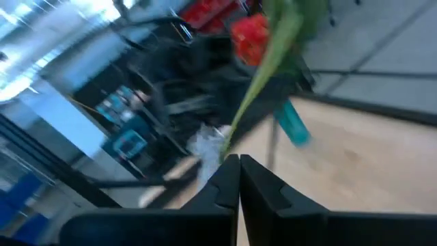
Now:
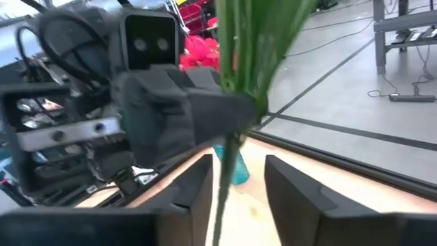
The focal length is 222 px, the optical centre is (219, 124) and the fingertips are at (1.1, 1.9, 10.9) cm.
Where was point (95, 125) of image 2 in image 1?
[180, 105]
